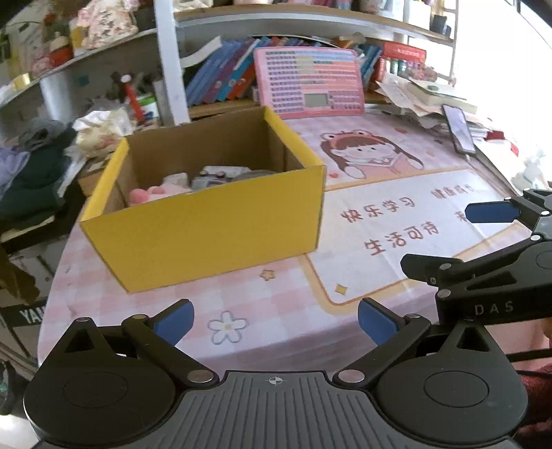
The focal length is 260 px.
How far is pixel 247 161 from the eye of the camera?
431mm

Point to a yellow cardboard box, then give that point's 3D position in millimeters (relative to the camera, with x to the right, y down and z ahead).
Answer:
(207, 225), at (-65, -13, 237)

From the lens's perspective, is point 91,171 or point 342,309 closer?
point 342,309

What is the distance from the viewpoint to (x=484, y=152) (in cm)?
51.3

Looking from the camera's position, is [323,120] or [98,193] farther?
[323,120]

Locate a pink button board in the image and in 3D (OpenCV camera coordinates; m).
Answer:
(311, 83), at (0.095, -0.434, 0.627)

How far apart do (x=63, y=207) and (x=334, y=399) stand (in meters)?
0.56

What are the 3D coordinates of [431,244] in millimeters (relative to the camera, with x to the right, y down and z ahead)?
(219, 8, 319)

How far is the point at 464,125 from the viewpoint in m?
0.53

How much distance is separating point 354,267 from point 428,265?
155mm

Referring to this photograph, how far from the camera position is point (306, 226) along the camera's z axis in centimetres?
28.1

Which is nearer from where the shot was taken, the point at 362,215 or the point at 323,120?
the point at 362,215

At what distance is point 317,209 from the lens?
0.878 feet

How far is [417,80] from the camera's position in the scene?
24.95 inches

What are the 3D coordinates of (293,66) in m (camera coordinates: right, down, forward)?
(0.044, -0.476, 0.599)

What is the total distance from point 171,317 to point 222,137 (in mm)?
343

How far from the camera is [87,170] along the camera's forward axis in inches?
16.49

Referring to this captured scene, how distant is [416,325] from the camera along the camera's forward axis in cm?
8.2

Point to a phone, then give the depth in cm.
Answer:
(459, 128), 52.4 cm

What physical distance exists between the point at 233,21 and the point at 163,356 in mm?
961
